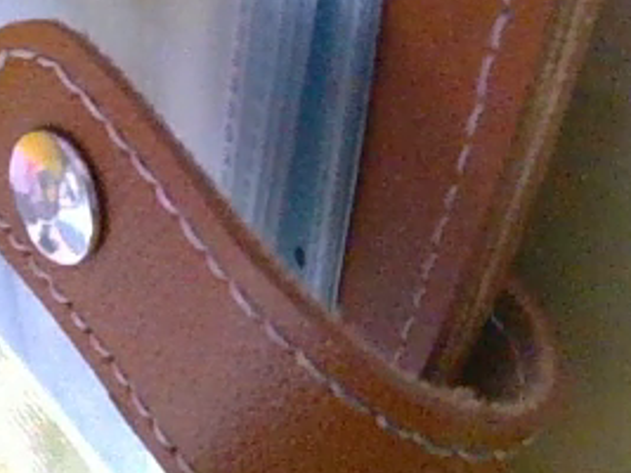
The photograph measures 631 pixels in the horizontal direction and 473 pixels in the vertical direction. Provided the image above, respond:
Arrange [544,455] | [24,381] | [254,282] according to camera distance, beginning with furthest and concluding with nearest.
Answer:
[24,381] → [544,455] → [254,282]

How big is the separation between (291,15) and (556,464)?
4.3 centimetres

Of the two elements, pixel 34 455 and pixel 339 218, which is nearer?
pixel 339 218

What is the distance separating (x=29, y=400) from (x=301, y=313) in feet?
0.415

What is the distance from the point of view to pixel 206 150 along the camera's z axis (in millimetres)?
70

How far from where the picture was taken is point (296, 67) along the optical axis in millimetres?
63

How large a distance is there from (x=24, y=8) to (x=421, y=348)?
51mm

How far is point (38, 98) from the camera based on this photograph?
0.197ft

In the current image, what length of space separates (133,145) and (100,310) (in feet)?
0.041

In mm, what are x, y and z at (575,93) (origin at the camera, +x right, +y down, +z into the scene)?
(18, -10, 64)

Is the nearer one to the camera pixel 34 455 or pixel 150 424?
pixel 150 424

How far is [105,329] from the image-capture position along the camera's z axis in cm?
6.2

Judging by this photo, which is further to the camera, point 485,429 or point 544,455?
point 544,455

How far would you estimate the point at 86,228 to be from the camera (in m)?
0.059

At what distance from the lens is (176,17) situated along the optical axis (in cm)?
6.9

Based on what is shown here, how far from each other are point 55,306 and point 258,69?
0.072 feet

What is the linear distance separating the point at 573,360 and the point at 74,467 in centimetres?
10.9

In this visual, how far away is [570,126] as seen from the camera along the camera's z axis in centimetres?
6.6

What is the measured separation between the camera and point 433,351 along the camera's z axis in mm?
65

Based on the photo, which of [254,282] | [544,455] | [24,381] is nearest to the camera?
[254,282]

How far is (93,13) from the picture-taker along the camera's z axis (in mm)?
78

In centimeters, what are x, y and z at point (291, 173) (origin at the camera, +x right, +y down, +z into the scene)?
(-0.2, -0.5, 6.7)

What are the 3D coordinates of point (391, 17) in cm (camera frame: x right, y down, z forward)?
(0.5, -1.5, 6.0)
